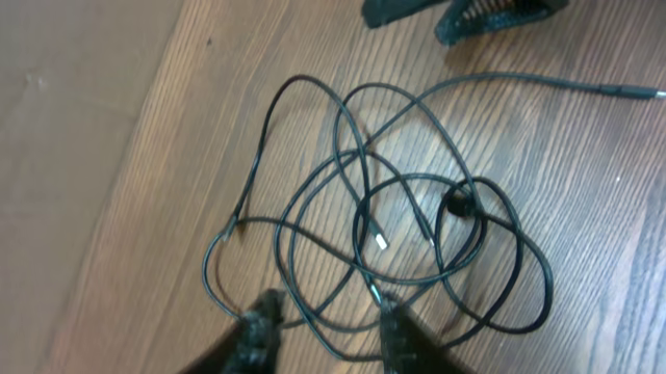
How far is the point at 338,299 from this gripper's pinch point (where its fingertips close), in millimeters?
243

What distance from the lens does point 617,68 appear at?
0.266 m

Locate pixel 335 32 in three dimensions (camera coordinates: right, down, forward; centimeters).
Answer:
(0.2, -16.6, 36.0)

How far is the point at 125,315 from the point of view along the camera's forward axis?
1.388ft

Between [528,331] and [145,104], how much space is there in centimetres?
50.3

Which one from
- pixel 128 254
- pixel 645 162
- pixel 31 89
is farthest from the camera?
pixel 128 254

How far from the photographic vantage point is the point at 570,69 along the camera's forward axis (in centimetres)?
27.7

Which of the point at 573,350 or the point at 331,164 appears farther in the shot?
the point at 331,164

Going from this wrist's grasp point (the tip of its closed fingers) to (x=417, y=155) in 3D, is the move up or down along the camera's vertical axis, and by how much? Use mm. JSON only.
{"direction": "up", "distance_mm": 64}

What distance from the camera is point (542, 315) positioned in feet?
0.868

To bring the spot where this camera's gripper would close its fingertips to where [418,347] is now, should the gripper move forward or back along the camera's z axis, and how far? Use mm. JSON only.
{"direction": "back", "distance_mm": 32}

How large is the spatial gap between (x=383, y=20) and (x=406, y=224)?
0.179 metres

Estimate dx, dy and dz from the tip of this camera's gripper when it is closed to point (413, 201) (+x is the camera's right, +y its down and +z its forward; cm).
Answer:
(7.4, -2.1, 21.5)

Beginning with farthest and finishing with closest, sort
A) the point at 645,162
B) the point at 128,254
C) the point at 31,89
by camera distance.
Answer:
the point at 128,254, the point at 31,89, the point at 645,162

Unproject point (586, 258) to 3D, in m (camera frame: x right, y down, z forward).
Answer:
(0.196, 0.055, 0.260)

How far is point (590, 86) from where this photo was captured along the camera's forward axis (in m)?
0.269

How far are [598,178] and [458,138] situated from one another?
0.111 meters

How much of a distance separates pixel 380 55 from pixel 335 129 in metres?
0.086

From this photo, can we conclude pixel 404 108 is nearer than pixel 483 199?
No

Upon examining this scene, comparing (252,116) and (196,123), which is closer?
(252,116)

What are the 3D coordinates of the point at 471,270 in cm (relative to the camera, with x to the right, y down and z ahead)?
(11.8, 7.1, 28.8)

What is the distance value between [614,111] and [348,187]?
0.227 meters

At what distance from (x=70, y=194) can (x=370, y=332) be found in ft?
1.323

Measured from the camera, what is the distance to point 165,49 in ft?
1.475

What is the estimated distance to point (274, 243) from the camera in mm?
356

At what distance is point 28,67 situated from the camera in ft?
1.118

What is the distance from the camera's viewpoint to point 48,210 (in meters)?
0.407
